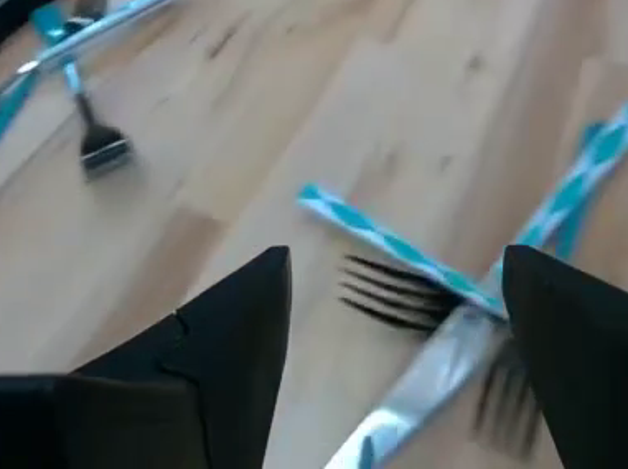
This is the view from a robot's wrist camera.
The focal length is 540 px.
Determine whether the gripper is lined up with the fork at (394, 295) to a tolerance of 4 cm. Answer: No
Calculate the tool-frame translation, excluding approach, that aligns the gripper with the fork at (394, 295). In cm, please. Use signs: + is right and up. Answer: [0.9, -6.9]
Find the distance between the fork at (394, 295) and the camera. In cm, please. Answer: 22.7
